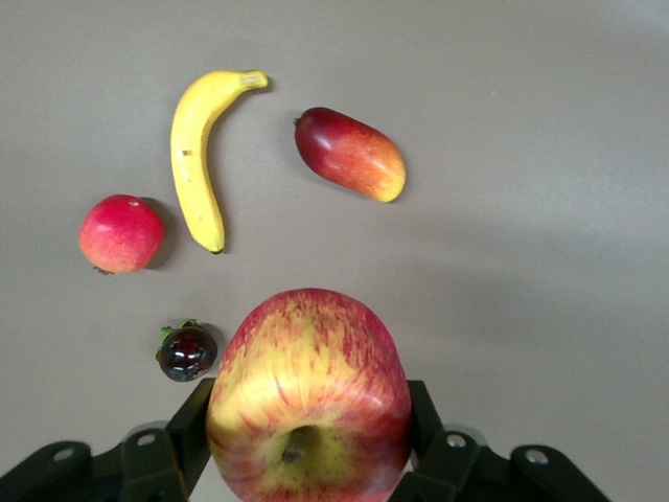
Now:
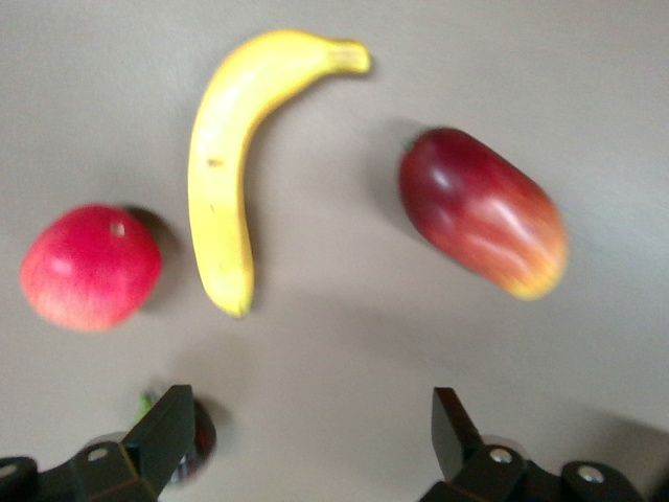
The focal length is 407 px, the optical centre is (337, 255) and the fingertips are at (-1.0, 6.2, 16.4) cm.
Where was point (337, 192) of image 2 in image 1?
[265, 163]
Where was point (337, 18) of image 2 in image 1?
[246, 60]
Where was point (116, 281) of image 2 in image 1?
[137, 234]
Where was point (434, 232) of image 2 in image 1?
[323, 171]
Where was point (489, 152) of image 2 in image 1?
[344, 117]
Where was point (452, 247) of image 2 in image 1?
[335, 178]
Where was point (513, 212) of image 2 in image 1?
[362, 148]
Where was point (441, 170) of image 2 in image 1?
[317, 132]
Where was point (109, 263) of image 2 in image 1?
[131, 223]
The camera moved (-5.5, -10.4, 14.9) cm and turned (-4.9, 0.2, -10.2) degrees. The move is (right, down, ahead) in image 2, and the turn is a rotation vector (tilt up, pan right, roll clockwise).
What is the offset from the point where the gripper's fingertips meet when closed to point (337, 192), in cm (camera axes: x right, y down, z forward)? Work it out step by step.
Same point in image 1: (265, 163)
Lens distortion: small
Without the rotation = (265, 163) rotated by (4.9, -0.2, 10.2) degrees = (283, 114)
Disparity in y = 114 - 192 = -78 px
Pixels from centre = 114 - 255 = -141 px
Depth = (focal length * move down - pixels from centre * move ahead) / disparity = (407 * (-10.4) - (-141) * 14.9) / (-78) = (-4232.8 - (-2100.9)) / (-78) = -2131.9 / (-78) = 27.3 cm
Right of the camera = (x - centre x) * depth / focal length = (337 - 337) * 27.3 / 407 = 0.0 cm
Down from the camera = (y - centre y) * depth / focal length = (192 - 255) * 27.3 / 407 = -4.2 cm
From the fingertips = (right, down, depth) - fingertips = (0.0, -4.2, 27.3) - (-1.0, 6.2, 16.4) = (1.0, -10.4, 10.9) cm
Between the fingers? no
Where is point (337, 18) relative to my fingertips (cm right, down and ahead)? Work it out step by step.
Same point in image 1: (246, 60)
Lens distortion: small
Without the rotation = (246, 60) rotated by (4.9, -0.2, 10.2) degrees = (281, 1)
Disparity in x = 281 - 337 = -56 px
Pixels from centre = 281 - 337 = -56 px
Depth = (focal length * move right - pixels from centre * move ahead) / disparity = (407 * (-5.5) - (-56) * 14.9) / (-56) = (-2238.5 - (-834.4)) / (-56) = -1404.1 / (-56) = 25.1 cm
Right of the camera ~ 0.0 cm
Down from the camera ~ -14.8 cm
From the fingertips = (right, down, depth) - fingertips = (0.0, -14.8, 25.1) - (-1.0, 6.2, 16.4) = (1.0, -21.0, 8.7) cm
Between the fingers? no
